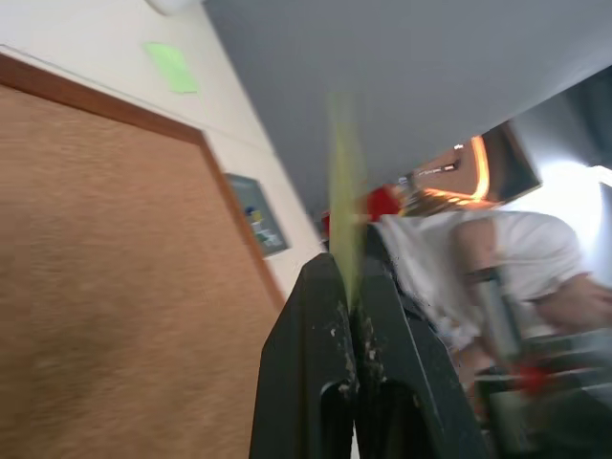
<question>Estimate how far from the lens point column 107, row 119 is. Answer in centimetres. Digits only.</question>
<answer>23.7</answer>
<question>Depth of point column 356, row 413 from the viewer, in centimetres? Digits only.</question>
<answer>5.9</answer>
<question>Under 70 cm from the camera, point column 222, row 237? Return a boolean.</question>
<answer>true</answer>
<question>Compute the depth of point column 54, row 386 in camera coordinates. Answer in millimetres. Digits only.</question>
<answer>130</answer>
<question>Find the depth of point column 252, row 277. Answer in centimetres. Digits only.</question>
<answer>31.9</answer>
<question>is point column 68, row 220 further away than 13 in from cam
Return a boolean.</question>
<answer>false</answer>
